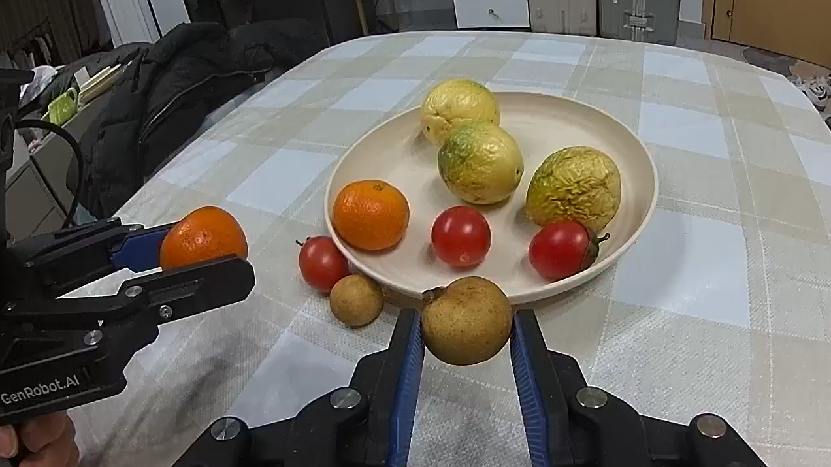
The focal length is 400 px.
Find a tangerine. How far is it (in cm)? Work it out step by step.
Pixel: (371, 213)
Edges: (329, 215), (409, 217)
Apparent span = √((409 − 329)² + (217 − 215)²) = 80 px
True span ≈ 4.4 cm
Depth = focal length × true span ÷ apparent span = 400 × 4.4 ÷ 80 = 22.0 cm
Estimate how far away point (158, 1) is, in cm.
203.1
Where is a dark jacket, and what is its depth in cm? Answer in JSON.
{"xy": [172, 93], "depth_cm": 58.6}
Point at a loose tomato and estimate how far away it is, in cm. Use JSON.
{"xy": [322, 263], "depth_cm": 19.4}
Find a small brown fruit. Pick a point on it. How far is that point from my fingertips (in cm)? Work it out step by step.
Where the fingertips would meet: pixel (469, 336), depth ≈ 12.9 cm
Small brown fruit: pixel (355, 299), depth ≈ 17.8 cm
Ahead = object depth − fingertip depth = 17.8 − 12.9 = 4.9 cm
Right of the fingertips ≈ -5.2 cm
Down from the fingertips ≈ -0.3 cm
Straight-line distance = √(ahead² + right² + down²) = √(4.9² + (-5.2)² + (-0.3)²) = 7.2 cm
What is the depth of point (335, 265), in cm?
19.6
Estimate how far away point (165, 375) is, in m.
0.17
